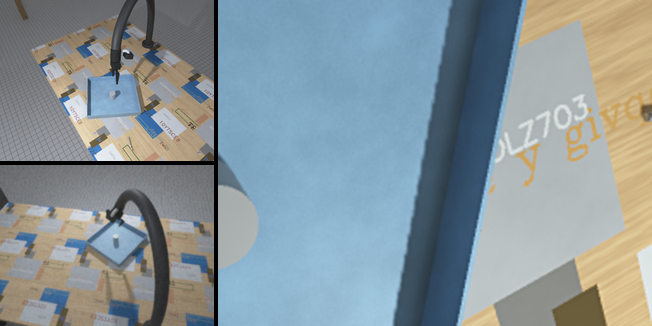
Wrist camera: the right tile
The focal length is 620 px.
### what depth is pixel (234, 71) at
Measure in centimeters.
approx. 27 cm

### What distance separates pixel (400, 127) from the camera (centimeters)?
approx. 31 cm

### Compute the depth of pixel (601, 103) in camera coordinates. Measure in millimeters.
approx. 368 mm

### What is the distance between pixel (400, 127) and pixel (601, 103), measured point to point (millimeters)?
approx. 125 mm

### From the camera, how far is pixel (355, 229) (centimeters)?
approx. 31 cm

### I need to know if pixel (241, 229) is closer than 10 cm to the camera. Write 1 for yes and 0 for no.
0

